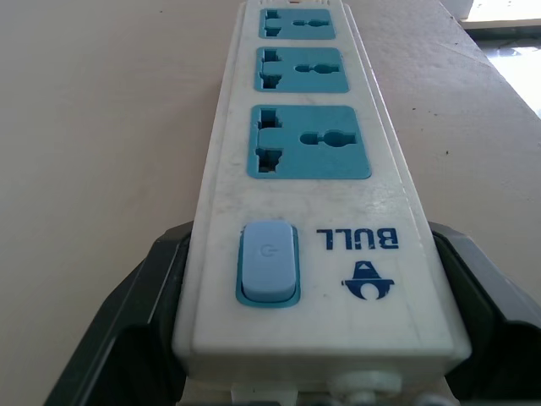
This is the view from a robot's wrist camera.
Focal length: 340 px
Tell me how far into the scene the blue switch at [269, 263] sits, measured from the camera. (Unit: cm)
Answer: Approximately 6.8 cm.
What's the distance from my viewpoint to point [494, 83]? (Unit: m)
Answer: The depth is 0.174 m.
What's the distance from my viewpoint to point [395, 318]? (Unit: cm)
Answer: 6.3 cm, roughly.
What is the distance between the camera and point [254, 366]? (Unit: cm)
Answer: Around 6.4 cm.
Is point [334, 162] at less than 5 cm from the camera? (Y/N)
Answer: N
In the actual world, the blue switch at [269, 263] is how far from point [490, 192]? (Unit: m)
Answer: Around 0.104 m.
